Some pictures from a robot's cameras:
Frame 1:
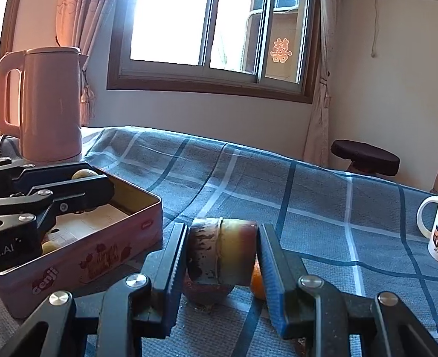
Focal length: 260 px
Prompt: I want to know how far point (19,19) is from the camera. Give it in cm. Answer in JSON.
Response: {"result_cm": 70.8}

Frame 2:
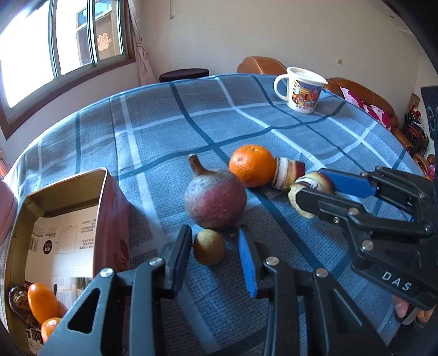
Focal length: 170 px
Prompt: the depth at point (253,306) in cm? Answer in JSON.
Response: {"result_cm": 9.5}

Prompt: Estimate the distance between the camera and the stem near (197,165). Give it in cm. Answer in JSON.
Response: {"result_cm": 12.3}

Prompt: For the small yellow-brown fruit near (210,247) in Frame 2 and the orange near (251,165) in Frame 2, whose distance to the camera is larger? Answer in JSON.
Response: {"result": "orange"}

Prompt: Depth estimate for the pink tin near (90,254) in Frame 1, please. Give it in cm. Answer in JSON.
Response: {"result_cm": 20.4}

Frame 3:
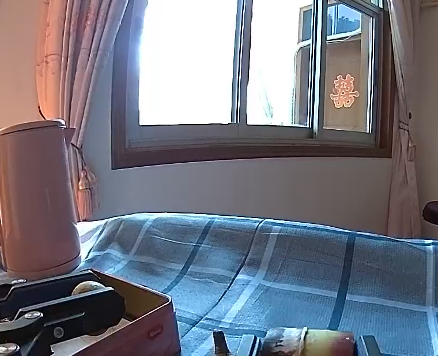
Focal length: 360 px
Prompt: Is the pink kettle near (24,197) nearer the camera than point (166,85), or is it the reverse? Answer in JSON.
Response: {"result": "pink kettle near (24,197)"}

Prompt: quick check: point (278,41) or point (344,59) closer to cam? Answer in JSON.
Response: {"result": "point (278,41)"}

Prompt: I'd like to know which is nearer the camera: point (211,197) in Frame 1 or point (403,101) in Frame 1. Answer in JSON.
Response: {"result": "point (211,197) in Frame 1"}

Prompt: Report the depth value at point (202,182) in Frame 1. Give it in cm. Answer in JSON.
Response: {"result_cm": 42.9}

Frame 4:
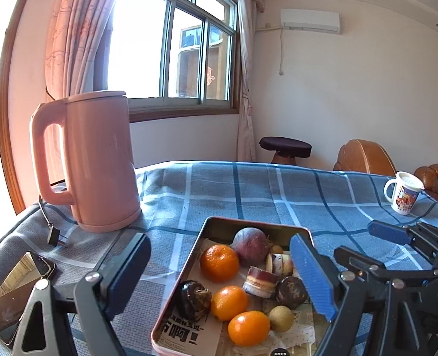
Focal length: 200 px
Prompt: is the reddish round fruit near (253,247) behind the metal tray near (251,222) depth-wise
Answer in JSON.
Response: {"result": false}

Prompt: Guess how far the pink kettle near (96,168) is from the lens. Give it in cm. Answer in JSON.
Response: {"result_cm": 26.6}

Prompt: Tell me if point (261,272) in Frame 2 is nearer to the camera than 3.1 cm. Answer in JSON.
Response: {"result": false}

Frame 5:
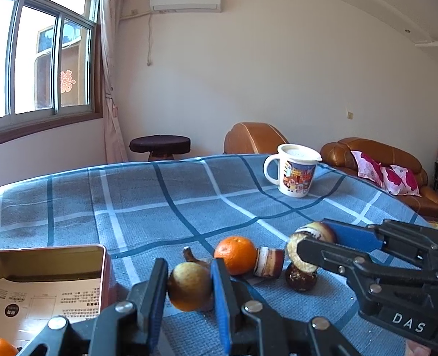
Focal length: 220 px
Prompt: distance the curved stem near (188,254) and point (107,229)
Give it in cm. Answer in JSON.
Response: {"result_cm": 15.9}

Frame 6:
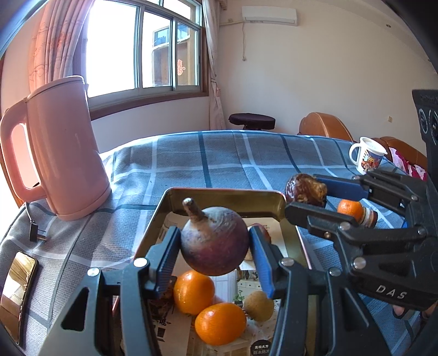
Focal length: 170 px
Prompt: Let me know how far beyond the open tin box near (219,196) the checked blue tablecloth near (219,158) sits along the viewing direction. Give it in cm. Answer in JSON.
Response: {"result_cm": 13.2}

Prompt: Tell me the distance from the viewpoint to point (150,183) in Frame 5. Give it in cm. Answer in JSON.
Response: {"result_cm": 39.1}

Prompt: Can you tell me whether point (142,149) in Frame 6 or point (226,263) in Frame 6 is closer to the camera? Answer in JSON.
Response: {"result": "point (226,263) in Frame 6"}

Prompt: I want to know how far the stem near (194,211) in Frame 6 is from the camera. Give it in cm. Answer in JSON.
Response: {"result_cm": 10.0}

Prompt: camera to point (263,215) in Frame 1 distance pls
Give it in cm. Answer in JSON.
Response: {"result_cm": 37.3}

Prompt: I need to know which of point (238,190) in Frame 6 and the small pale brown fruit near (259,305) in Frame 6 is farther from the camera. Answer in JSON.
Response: {"result": "point (238,190) in Frame 6"}

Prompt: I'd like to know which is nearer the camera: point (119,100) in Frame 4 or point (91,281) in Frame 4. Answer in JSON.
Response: {"result": "point (91,281) in Frame 4"}

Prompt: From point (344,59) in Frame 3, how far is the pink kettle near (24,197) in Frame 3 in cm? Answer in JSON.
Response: {"result_cm": 210.8}

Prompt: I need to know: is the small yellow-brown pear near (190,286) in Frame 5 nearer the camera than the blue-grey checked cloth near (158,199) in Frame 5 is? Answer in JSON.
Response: {"result": true}

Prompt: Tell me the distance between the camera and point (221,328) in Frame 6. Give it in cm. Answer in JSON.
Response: {"result_cm": 8.5}

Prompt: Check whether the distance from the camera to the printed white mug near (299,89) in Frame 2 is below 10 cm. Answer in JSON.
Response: {"result": false}

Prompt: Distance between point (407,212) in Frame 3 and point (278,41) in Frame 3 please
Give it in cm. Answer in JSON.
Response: {"result_cm": 141.6}

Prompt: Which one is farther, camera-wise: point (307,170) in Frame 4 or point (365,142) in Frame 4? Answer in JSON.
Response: {"result": "point (365,142) in Frame 4"}

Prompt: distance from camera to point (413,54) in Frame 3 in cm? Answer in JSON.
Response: {"result_cm": 207.6}

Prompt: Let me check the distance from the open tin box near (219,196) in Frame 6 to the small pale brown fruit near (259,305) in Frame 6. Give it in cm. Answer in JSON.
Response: {"result_cm": 13.6}

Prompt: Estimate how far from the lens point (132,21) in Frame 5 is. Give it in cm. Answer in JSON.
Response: {"result_cm": 200.6}

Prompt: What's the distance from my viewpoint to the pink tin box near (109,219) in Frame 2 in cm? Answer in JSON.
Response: {"result_cm": 10.5}

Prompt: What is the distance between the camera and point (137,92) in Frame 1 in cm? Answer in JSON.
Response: {"result_cm": 122.0}

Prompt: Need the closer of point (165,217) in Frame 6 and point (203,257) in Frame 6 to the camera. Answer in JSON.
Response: {"result": "point (203,257) in Frame 6"}

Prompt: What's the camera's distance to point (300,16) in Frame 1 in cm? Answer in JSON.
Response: {"result_cm": 196.1}

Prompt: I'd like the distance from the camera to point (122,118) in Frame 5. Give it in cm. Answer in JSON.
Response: {"result_cm": 235.3}

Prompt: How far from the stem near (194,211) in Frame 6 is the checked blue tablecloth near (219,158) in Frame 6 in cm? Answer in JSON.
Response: {"result_cm": 25.3}

